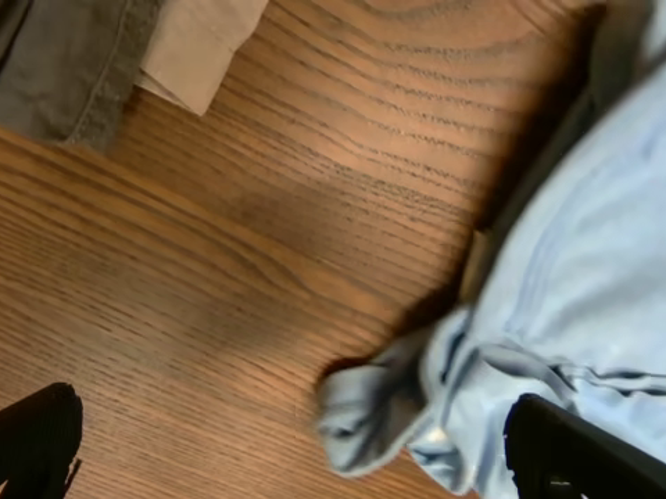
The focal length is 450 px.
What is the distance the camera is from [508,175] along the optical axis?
0.196 metres

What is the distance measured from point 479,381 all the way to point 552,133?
0.355 ft

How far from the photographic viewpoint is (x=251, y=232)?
7.33 inches

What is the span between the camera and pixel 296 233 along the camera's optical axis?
18.9 cm

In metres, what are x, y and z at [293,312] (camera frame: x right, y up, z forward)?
(-0.018, -0.028, 0.198)

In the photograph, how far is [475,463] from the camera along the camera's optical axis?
0.206 meters

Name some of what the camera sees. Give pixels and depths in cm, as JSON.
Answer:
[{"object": "crumpled sleeve", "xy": [372, 408], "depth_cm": 21.2}]

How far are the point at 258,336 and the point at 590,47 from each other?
0.181 metres

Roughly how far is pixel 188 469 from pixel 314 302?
0.104 m

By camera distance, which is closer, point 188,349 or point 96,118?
point 96,118

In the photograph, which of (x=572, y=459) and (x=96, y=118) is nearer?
(x=572, y=459)

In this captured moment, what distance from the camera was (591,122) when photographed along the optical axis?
186 mm

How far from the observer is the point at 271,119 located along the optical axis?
0.176 meters

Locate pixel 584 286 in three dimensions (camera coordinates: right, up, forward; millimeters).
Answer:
(106, -16, 198)

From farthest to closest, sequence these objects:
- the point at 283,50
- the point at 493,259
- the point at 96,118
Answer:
1. the point at 493,259
2. the point at 283,50
3. the point at 96,118

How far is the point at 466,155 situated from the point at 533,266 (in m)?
0.053

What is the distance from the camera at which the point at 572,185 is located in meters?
0.178

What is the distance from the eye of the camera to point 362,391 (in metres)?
0.210
